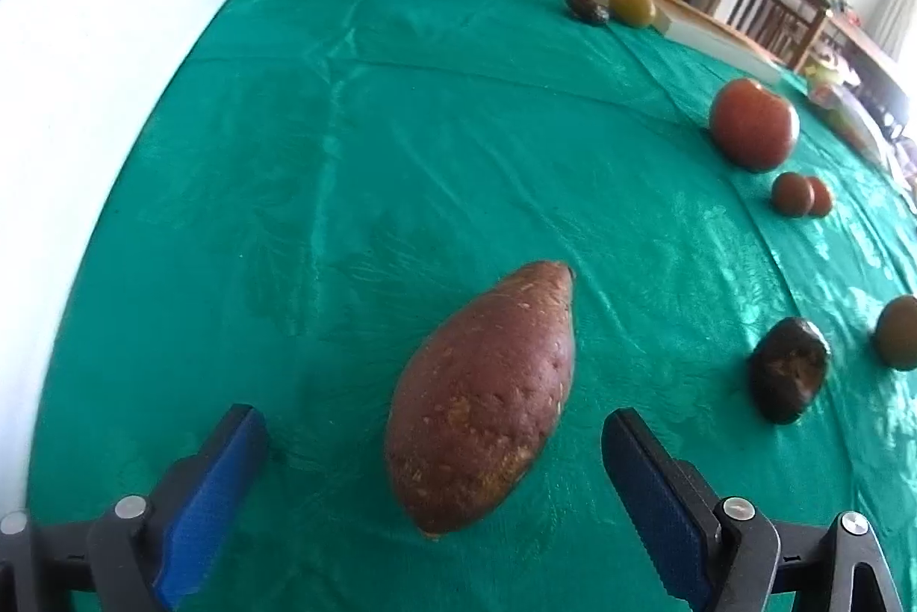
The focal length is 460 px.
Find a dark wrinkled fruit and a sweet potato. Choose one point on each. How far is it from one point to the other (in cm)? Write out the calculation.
Dark wrinkled fruit: pixel (584, 8), depth ≈ 35.4 cm
Sweet potato: pixel (484, 389), depth ≈ 9.6 cm
Difference in the image plane ≈ 30.6 cm
Depth difference = 35.4 - 9.6 = 25.8 cm
Straight-line distance = √(difference in the image plane² + depth difference²) = √(30.6² + 25.8²) = 40.0 cm
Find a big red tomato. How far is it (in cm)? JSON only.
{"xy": [754, 122], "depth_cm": 23.4}
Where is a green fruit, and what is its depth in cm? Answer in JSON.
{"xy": [629, 4], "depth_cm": 38.0}
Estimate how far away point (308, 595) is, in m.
0.09
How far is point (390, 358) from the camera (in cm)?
13.9
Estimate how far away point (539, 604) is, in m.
0.10
